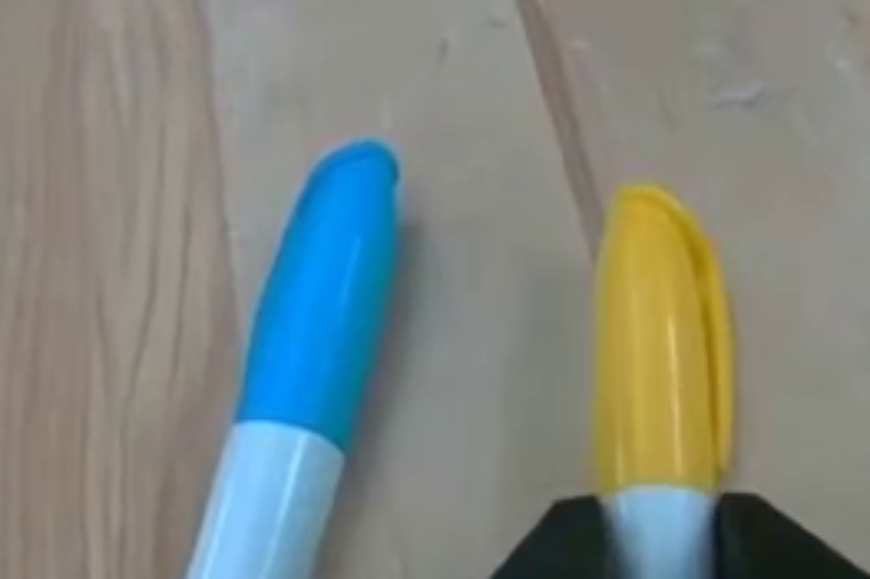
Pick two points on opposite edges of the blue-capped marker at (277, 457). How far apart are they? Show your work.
Actual span ~ 1.1 cm
Edges: (226, 443), (338, 474)
Span in the image = sqrt((338 - 226)**2 + (474 - 443)**2) = 116 px
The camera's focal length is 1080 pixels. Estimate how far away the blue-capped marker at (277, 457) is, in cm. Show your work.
Distance from the camera = focal length * actual span / span in the image = 1080 * 1.1 / 116 = 10.2 cm
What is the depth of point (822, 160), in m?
0.113
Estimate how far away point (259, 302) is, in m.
0.108
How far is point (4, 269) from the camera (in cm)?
11.1
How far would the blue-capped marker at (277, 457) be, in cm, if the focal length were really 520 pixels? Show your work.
Distance from the camera = focal length * actual span / span in the image = 520 * 1.1 / 116 = 4.9 cm
